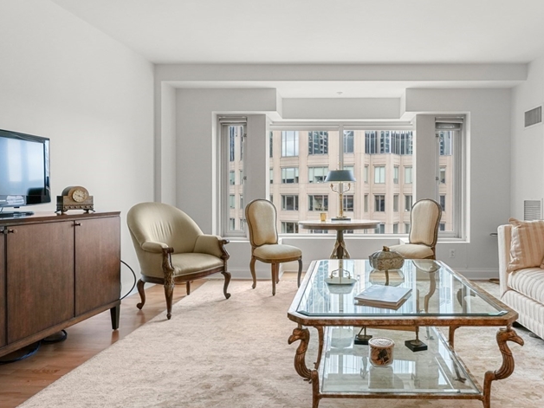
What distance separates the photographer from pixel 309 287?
252 centimetres

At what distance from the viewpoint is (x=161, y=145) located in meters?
5.60

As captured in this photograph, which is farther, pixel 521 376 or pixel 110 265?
pixel 110 265

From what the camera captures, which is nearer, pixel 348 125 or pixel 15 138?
pixel 15 138

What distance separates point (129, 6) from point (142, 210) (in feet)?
5.79

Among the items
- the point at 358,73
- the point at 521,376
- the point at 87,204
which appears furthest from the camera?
the point at 358,73

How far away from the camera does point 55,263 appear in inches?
121

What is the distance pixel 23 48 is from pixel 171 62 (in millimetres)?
2136

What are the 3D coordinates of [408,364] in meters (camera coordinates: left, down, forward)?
(-0.65, 0.76, 2.08)

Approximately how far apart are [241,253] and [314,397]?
13.7 feet

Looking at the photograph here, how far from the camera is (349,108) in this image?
621 cm

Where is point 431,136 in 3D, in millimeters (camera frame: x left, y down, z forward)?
(-2125, -898, 5817)

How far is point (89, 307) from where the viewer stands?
3453 millimetres

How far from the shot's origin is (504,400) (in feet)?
6.95

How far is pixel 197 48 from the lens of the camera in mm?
4894

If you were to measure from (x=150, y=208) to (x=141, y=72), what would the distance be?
1.65 m

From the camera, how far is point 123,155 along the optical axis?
4.90 meters

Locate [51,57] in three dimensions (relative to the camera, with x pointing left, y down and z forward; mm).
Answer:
(1691, -1144, 3862)

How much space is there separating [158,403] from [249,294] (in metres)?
2.51

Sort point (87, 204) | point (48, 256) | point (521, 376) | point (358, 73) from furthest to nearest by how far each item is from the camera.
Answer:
point (358, 73) > point (87, 204) > point (48, 256) > point (521, 376)

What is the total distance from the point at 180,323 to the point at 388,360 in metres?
2.21

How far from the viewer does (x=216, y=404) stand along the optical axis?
2308 millimetres
